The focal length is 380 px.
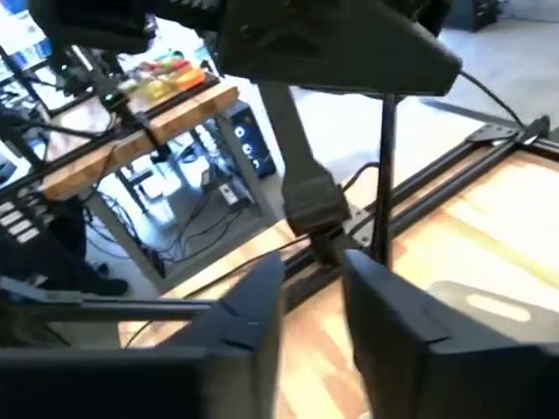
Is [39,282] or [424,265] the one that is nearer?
[424,265]

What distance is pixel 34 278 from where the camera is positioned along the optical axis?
1655mm

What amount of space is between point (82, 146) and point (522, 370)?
1626 mm

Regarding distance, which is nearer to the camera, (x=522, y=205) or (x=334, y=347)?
(x=334, y=347)

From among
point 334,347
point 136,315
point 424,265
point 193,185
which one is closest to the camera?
point 136,315

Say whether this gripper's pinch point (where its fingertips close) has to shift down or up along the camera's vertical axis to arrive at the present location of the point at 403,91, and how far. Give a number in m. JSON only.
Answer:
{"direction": "up", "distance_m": 0.055}

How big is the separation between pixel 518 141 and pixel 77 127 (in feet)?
5.650

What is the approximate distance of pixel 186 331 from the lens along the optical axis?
0.211 ft

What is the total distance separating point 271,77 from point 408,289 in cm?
9.2

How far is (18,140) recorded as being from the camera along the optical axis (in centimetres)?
144.2

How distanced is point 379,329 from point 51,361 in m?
0.059

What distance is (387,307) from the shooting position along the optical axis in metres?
0.071

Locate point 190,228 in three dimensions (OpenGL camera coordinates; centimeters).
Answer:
(-50.0, -10.7, -213.8)

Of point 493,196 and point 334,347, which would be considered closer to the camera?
point 334,347

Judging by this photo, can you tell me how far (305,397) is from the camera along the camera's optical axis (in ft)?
1.461

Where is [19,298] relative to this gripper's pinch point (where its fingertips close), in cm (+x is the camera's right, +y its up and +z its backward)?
(-26.2, -6.8, -25.5)

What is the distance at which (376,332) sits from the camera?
0.077 metres

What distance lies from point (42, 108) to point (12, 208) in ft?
3.136

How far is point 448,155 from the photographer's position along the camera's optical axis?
65.5 cm

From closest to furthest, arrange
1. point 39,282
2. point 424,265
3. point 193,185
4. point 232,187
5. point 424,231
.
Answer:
point 424,265 < point 424,231 < point 39,282 < point 232,187 < point 193,185

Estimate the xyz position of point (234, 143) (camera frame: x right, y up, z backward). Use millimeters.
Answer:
(-190, 280, -1611)

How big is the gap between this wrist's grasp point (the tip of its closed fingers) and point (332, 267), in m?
0.459

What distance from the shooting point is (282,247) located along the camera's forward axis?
64.6 centimetres

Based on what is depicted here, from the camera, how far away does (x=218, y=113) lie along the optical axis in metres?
1.431

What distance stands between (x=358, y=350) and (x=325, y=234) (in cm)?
44.0

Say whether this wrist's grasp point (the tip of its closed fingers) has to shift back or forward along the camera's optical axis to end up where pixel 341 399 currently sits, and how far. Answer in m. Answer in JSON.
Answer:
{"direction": "forward", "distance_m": 0.319}

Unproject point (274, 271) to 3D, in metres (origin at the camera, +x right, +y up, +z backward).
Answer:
(-0.001, -0.015, -0.090)
